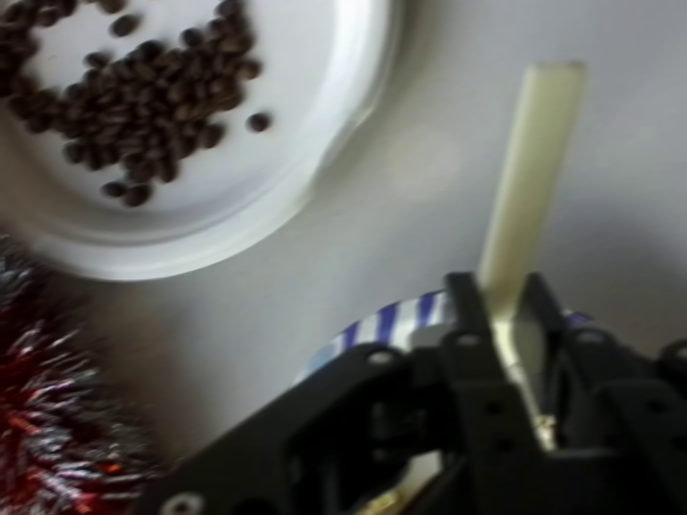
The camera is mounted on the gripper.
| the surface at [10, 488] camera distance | 0.230 metres |
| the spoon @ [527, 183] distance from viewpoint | 0.132 metres |
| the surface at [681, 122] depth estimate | 0.219 metres |
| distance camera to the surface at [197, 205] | 0.263 metres |
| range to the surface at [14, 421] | 0.236 metres |
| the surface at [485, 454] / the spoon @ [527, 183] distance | 0.066 metres |
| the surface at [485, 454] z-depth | 0.087 metres |
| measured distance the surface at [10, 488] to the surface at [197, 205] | 0.123 metres |
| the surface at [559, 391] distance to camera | 0.129 metres |
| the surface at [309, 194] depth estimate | 0.238 metres |
